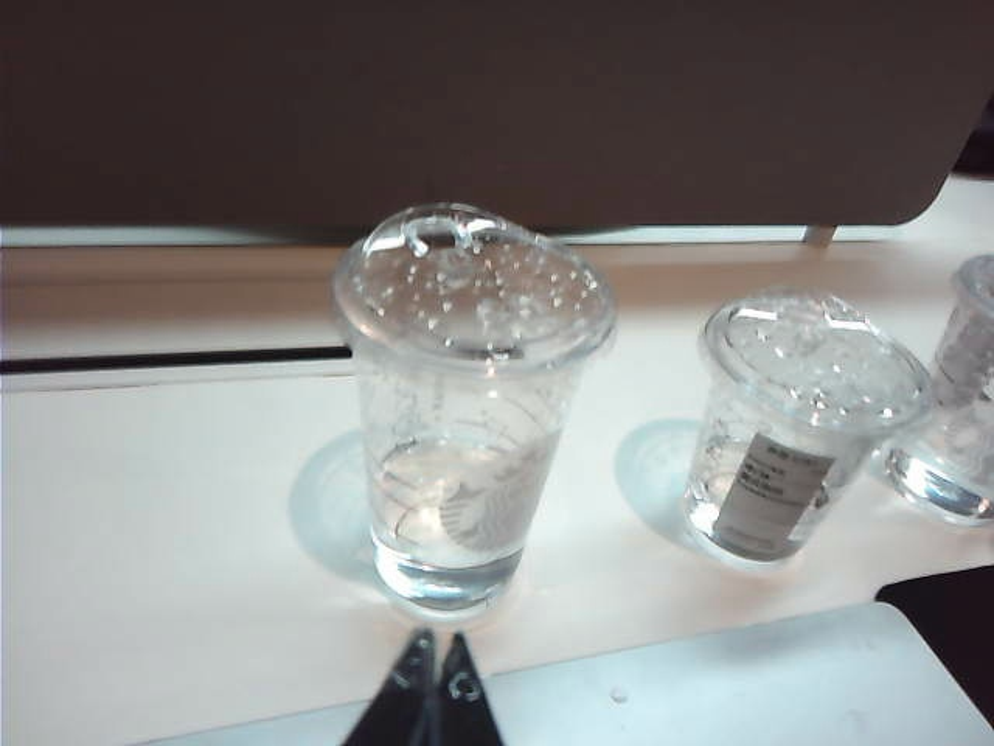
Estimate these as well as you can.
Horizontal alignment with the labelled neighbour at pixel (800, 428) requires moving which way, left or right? Confirmed: right.
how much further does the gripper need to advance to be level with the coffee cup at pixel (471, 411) About 122 mm, forward only.
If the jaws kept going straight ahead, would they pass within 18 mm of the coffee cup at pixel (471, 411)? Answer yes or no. No
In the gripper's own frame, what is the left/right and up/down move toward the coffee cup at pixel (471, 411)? In the gripper frame, pointing the fingers straight at the coffee cup at pixel (471, 411) calls for a shift of 4 mm to the left and 37 mm down.
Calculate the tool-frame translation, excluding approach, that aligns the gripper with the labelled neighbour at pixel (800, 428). Shift 121 mm to the right and 73 mm down.
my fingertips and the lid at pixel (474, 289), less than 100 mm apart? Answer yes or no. No
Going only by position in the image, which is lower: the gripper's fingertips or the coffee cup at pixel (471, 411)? In the image, the gripper's fingertips appear lower than the coffee cup at pixel (471, 411).
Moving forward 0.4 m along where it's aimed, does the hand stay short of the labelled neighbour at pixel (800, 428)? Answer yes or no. No
